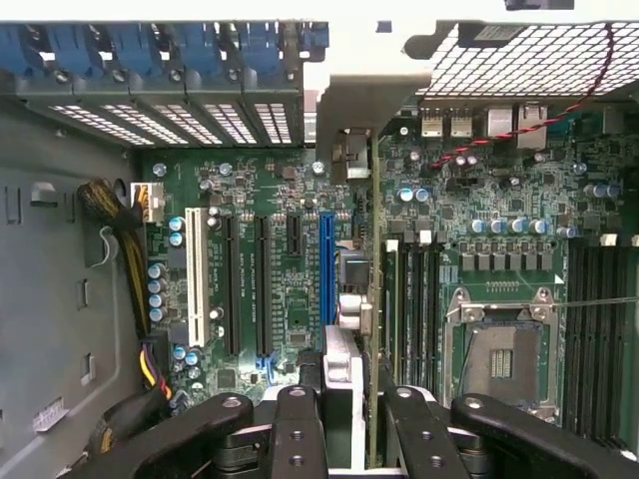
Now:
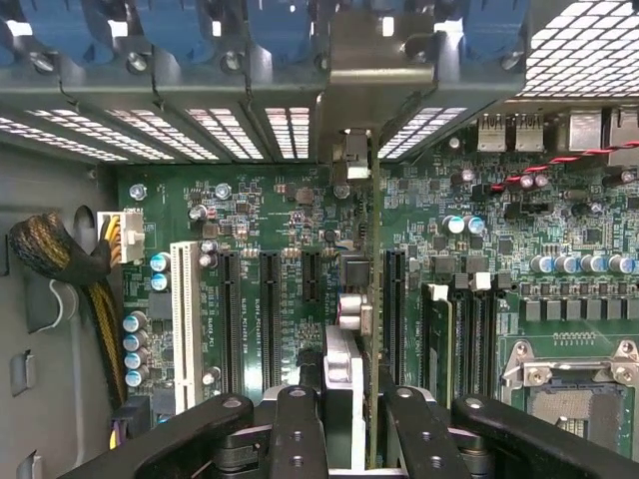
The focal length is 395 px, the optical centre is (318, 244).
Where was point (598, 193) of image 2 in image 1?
[520, 171]
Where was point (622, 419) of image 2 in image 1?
[540, 349]
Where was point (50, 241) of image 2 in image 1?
[105, 197]
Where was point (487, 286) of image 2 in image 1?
[429, 241]
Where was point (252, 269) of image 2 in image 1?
[248, 230]
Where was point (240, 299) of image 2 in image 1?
[238, 254]
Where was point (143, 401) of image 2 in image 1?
[163, 333]
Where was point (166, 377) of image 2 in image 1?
[180, 316]
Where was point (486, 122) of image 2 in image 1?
[428, 114]
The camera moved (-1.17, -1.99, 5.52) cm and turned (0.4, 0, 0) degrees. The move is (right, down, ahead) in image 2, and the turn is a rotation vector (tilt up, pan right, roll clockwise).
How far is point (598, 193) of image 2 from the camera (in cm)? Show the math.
In image 1: (520, 171)
Lens distortion: small
Without the rotation = (520, 171) rotated by (-0.4, 0, 0) degrees = (520, 174)
Parallax in x = 520 - 598 = -78 px
Pixels from centre = 520 - 318 = 202 px
Depth = (focal length * move right - pixels from centre * move ahead) / parallax = (395 * (-1.17) - 202 * 5.52) / (-78) = (-462.15 - 1115.04) / (-78) = -1577.19 / (-78) = 20.2 cm
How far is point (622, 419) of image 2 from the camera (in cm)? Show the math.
In image 1: (540, 349)
Lens distortion: small
Without the rotation = (540, 349) rotated by (-0.4, 0, 0) degrees = (540, 352)
Parallax in x = 540 - 622 = -82 px
Pixels from centre = 540 - 318 = 222 px
Depth = (focal length * move right - pixels from centre * move ahead) / parallax = (395 * (-1.17) - 222 * 5.52) / (-82) = (-462.15 - 1225.44) / (-82) = -1687.59 / (-82) = 20.6 cm
